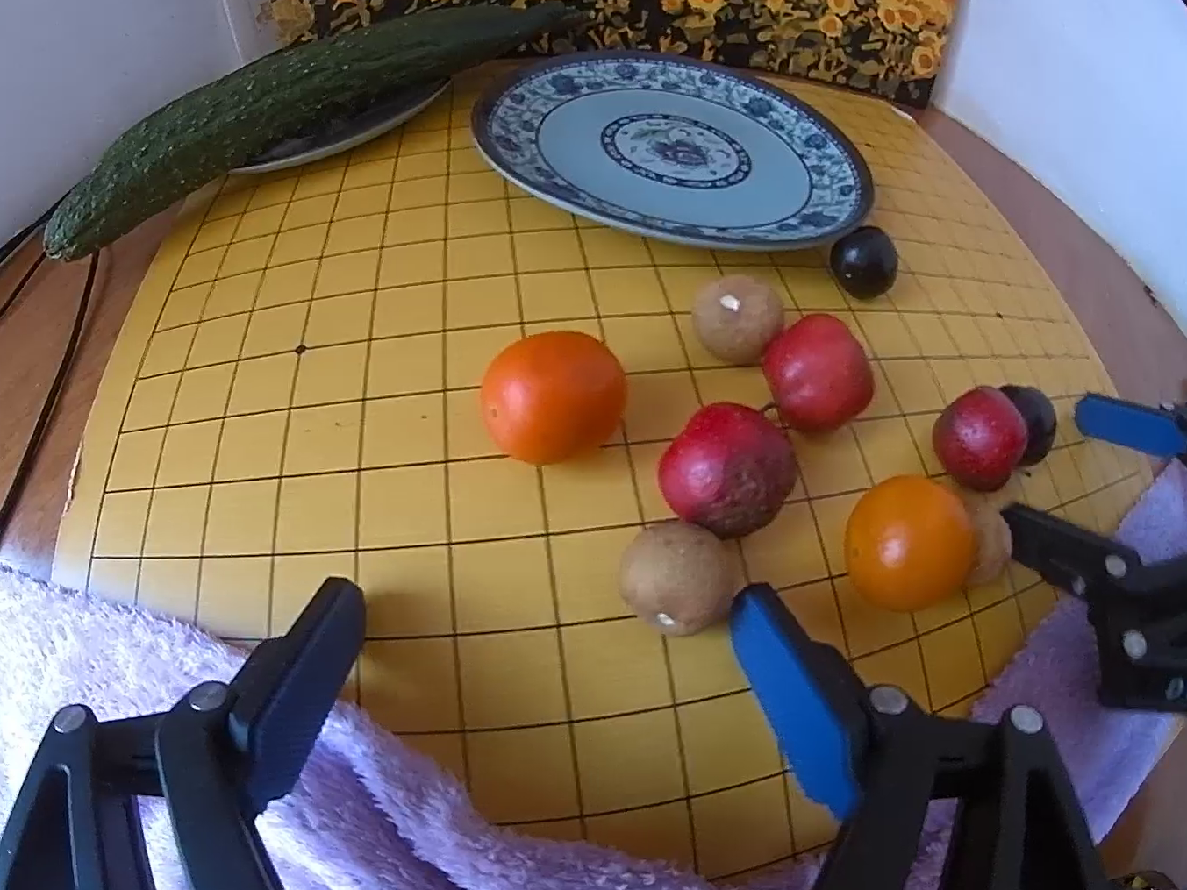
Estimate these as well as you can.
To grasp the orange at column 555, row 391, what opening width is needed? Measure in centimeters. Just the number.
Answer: 3.4
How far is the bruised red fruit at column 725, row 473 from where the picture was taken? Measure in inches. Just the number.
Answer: 4.2
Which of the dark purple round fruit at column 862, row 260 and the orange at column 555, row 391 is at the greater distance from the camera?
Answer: dark purple round fruit
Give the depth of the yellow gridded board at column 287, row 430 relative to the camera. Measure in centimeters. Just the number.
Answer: 14.2
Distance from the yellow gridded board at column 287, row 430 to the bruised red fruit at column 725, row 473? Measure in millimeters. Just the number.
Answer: 118
